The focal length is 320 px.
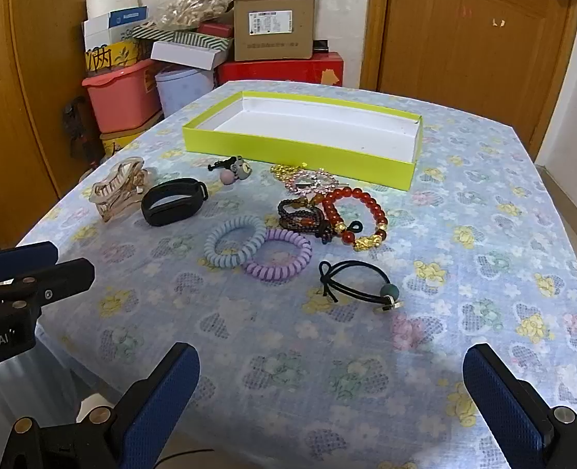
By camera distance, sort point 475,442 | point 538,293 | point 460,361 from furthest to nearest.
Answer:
point 538,293, point 460,361, point 475,442

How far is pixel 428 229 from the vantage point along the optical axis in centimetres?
26.4

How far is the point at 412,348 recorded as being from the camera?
0.593 feet

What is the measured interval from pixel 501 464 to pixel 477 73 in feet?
4.155

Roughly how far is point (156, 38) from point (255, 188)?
2.638 ft

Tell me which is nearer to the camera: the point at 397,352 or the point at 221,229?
the point at 397,352

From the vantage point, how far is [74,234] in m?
0.276

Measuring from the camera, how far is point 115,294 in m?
0.220

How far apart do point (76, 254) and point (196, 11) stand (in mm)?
810

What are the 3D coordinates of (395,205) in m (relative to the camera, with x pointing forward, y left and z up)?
(0.291, -0.101, 0.029)

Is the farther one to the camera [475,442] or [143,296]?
[143,296]

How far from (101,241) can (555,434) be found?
33.1 centimetres

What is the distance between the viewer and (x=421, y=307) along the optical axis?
0.204m

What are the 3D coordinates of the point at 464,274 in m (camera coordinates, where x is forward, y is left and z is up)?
(0.224, -0.139, -0.030)

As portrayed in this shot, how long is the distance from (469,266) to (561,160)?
1.395 metres

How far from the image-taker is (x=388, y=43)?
3.032 ft

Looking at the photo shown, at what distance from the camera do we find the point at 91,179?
356mm

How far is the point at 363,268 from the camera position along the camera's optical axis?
9.18 inches

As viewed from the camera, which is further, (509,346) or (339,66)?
(339,66)

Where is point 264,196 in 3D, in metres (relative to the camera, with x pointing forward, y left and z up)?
(0.302, 0.023, 0.036)

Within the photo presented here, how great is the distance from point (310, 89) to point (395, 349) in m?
0.514

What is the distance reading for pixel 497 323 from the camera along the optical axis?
0.187m

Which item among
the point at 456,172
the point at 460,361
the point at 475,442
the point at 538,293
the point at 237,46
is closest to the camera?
the point at 475,442
